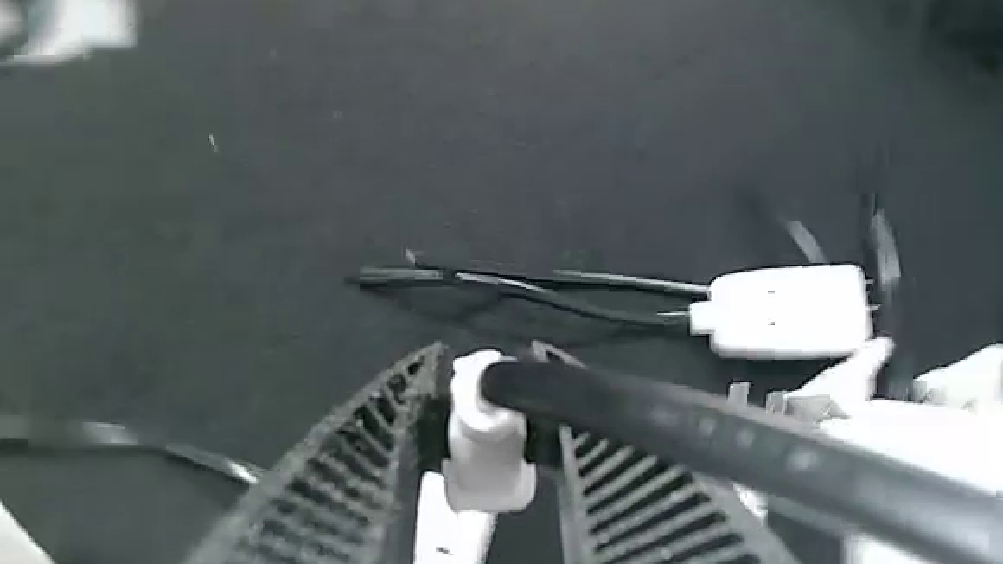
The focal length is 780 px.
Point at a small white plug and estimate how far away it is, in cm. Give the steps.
Location: (485, 448)
Edges: (446, 439), (526, 426)
Apparent size = sqrt((526 - 446)^2 + (439 - 426)^2) = 81 px
True size ≈ 1.2 cm
Depth = focal length * true size / apparent size = 780 * 1.2 / 81 = 11.6 cm
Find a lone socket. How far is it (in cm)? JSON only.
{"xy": [452, 551], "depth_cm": 21.9}
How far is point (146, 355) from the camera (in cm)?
27.4
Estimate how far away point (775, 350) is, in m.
0.28
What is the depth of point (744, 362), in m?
0.29
